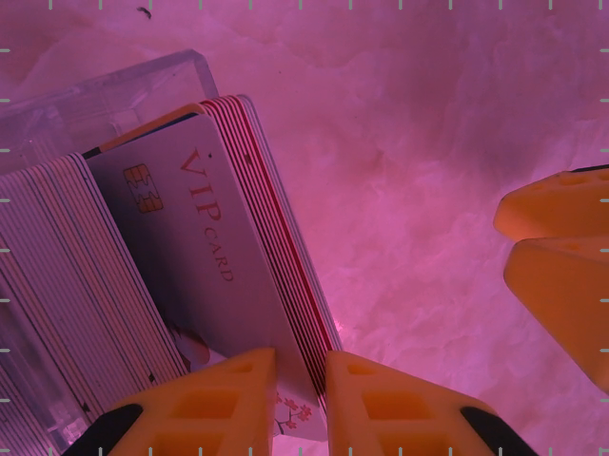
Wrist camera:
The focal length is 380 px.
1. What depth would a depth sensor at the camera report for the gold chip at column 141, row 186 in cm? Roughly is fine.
Roughly 8 centimetres from the viewpoint.
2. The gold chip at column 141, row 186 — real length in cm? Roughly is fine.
It comes to about 1 centimetre.
